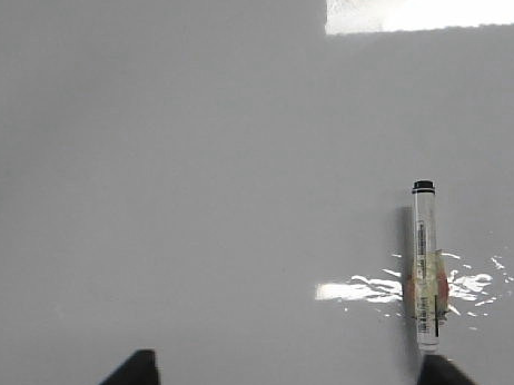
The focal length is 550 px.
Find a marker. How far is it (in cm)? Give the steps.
Pixel: (425, 270)
Opposite edges: (425, 180), (427, 352)
Span in the image = √((427 - 425)² + (352 - 180)²) = 172 px
Physical span ≈ 11.6 cm
Depth = focal length × physical span / span in the image = 550 × 11.6 / 172 = 37.1 cm
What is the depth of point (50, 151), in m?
0.407
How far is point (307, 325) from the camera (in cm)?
39.0
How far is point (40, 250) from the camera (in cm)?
39.6
